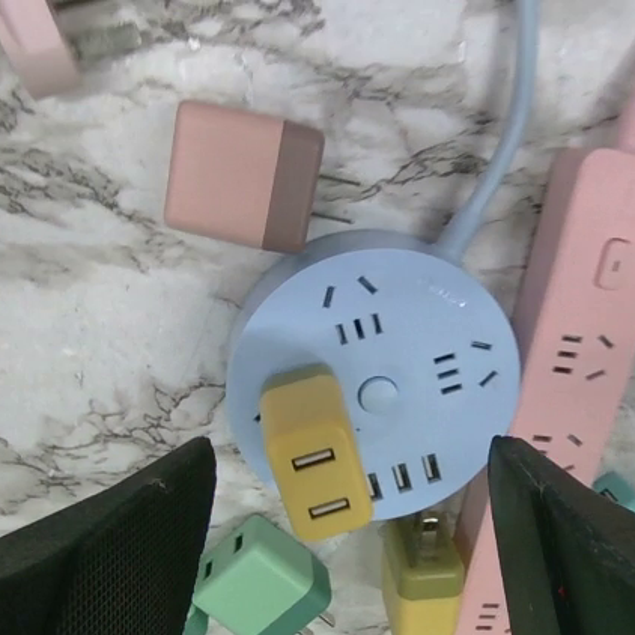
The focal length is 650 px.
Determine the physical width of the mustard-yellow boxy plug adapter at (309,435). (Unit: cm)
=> 2.6 cm
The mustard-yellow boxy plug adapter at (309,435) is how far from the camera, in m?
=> 0.188 m
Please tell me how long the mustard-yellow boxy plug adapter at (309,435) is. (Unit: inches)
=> 2.1 in
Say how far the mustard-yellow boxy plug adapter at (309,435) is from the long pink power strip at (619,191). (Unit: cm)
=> 13.6 cm
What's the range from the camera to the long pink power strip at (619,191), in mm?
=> 226 mm
